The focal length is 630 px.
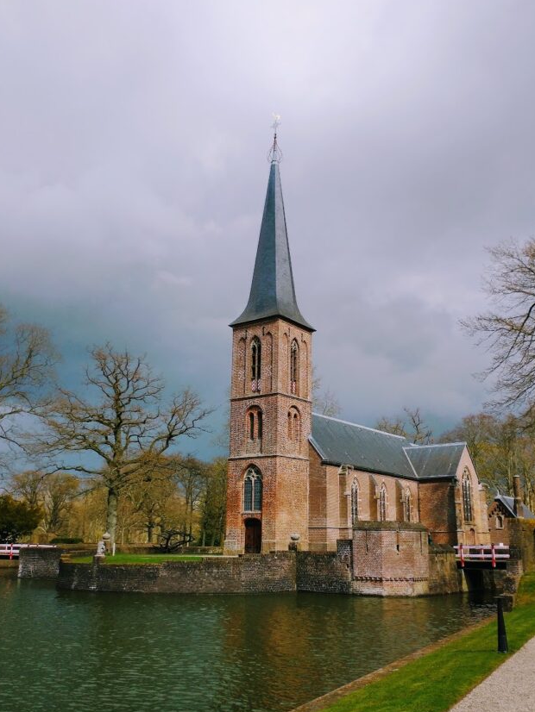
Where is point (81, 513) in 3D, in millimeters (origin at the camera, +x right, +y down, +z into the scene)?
(-17606, 14965, 60072)

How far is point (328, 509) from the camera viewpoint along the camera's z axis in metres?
35.9

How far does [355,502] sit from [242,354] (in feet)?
37.1

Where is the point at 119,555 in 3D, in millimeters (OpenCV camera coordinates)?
(-7966, 10786, 34031)

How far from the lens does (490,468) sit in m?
56.3

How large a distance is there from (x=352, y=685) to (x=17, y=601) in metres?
18.1

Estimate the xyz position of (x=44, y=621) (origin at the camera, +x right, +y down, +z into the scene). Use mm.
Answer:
(-6802, 8135, 19254)

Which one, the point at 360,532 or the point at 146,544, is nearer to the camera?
the point at 360,532

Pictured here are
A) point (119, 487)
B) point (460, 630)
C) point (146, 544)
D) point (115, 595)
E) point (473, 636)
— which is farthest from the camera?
point (146, 544)

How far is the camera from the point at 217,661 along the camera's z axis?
1394 cm

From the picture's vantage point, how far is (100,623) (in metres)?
19.2

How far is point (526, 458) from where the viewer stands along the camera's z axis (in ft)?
170

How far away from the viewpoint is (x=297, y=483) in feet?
118

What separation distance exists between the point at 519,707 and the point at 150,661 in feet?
28.9

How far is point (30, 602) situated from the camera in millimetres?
24001

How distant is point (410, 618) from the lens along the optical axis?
827 inches

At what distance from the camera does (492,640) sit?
1268 centimetres

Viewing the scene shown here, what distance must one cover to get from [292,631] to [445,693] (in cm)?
1043

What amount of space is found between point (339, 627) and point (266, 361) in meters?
20.1

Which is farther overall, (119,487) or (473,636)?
(119,487)

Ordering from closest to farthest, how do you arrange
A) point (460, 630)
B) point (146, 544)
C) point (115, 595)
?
point (460, 630), point (115, 595), point (146, 544)

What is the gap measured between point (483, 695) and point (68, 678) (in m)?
8.11
